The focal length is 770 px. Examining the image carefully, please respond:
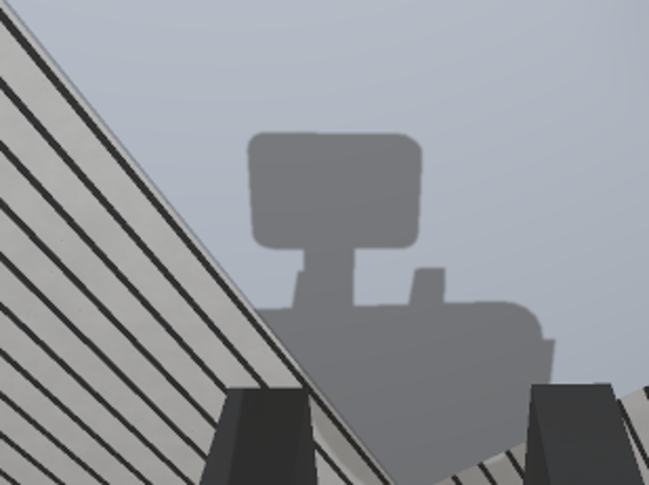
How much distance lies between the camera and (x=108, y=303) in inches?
49.44

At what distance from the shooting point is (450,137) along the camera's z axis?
24.6 cm

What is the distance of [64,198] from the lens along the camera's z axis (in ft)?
3.782

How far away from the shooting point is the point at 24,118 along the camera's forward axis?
3.560 ft
